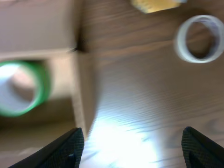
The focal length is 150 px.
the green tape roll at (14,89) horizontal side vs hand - Left
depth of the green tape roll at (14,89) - 298 mm
